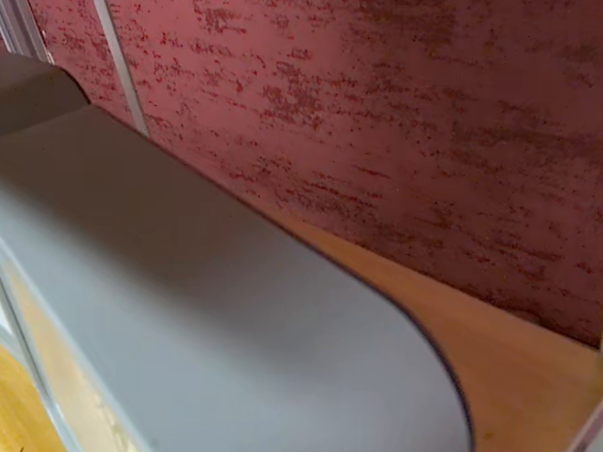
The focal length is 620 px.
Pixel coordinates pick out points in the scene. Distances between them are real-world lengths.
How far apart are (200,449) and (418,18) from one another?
15.30 inches

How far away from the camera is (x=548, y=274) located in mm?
445

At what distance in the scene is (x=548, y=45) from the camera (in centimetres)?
37.3

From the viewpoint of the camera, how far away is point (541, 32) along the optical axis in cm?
37.3

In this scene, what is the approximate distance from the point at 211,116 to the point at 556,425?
49.3 centimetres

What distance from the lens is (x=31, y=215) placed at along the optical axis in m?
0.12

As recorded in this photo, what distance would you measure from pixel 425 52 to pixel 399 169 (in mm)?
92

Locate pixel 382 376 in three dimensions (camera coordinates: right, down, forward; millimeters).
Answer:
(11, 19, 82)

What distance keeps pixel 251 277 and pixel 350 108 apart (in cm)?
41.2

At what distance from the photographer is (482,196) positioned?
1.487ft

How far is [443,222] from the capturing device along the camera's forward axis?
0.49 m

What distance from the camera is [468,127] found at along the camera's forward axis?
43.5 centimetres

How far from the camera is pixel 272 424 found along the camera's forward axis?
0.249 ft

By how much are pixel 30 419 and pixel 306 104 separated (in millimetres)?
362

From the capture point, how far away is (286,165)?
1.921ft

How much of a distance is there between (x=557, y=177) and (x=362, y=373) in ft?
1.19

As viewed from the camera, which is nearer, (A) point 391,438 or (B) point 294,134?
(A) point 391,438

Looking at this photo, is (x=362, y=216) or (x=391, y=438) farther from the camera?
(x=362, y=216)

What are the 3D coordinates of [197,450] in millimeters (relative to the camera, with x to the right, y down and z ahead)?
(-13, 26, 73)

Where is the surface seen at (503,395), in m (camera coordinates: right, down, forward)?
(0.066, 0.053, 0.200)
